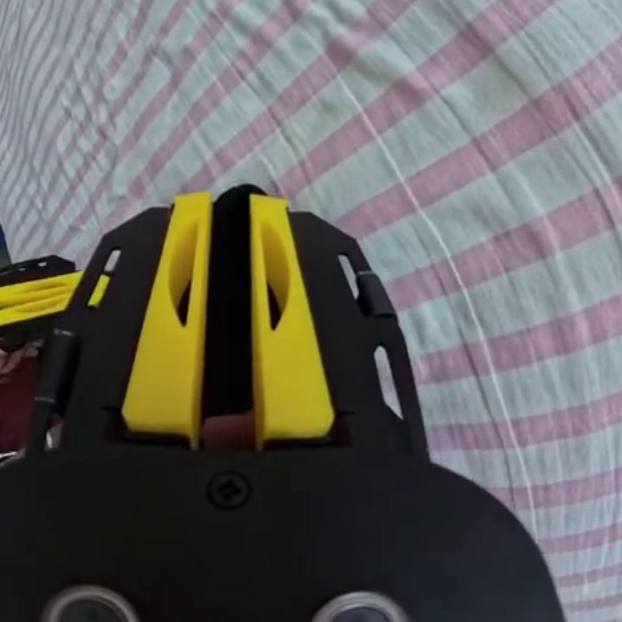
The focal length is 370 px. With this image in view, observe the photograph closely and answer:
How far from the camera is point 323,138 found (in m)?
0.167

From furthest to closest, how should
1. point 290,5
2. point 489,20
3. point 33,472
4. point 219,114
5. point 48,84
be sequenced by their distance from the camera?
point 48,84
point 219,114
point 290,5
point 489,20
point 33,472

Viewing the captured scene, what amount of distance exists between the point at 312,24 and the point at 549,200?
0.131m

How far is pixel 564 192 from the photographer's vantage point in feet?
0.374

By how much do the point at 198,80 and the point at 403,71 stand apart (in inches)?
5.33

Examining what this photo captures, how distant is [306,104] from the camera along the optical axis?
16.4 centimetres

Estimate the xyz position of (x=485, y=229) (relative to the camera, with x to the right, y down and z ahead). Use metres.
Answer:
(0.069, -0.028, 0.137)

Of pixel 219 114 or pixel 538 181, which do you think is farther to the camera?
pixel 219 114

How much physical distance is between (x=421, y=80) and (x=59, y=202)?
0.441m

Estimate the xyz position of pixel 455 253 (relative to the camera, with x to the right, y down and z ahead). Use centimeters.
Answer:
(5.9, -2.1, 14.8)

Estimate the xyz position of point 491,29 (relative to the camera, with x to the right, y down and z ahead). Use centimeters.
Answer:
(7.3, -9.5, 10.4)

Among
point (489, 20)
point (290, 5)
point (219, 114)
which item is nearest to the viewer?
point (489, 20)

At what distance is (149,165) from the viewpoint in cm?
24.7

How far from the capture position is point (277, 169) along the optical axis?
0.619 ft

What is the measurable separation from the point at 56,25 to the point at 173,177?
0.291 meters

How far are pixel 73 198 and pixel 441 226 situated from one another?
0.389m

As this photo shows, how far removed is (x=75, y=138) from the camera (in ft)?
1.006

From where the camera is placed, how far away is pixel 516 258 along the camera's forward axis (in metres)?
0.133

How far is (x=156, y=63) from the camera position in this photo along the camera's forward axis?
0.677ft

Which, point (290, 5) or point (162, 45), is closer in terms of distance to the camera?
point (290, 5)

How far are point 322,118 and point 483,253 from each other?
96 mm

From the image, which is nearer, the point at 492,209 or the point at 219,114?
the point at 492,209

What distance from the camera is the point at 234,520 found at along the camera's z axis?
2.00 inches
